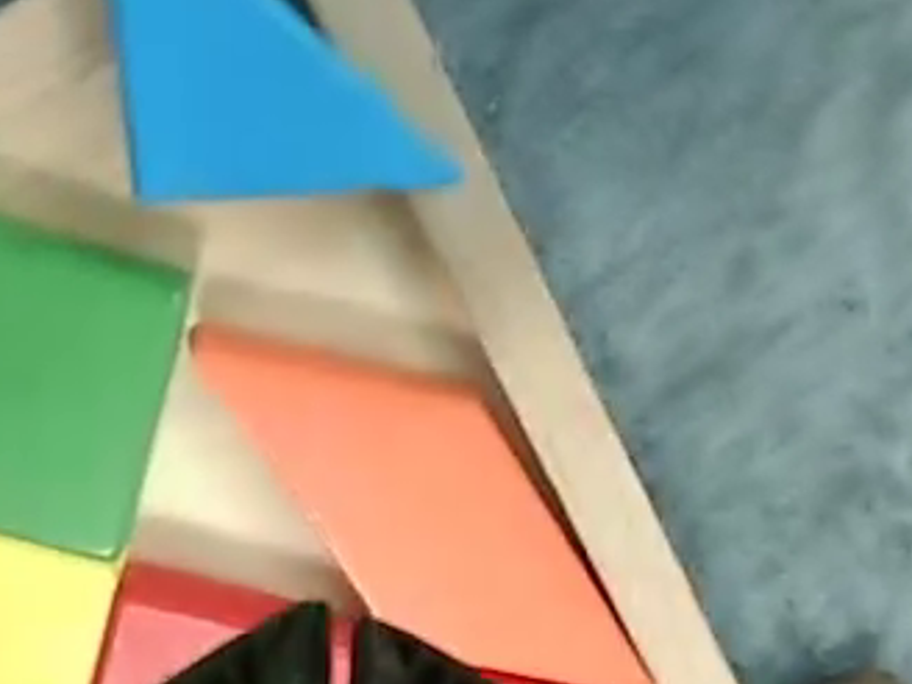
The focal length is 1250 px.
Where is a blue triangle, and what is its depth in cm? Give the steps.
Pixel: (246, 107)
Opposite edges: (132, 160), (284, 1)
Apparent span = sqrt((284 - 132)^2 + (160 - 1)^2) = 220 px
Physical span: about 2.2 cm
Depth = focal length * physical span / apparent span = 1250 * 2.2 / 220 = 12.5 cm
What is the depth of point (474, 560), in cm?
15.6
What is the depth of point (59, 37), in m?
0.133
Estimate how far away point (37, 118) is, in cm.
13.7
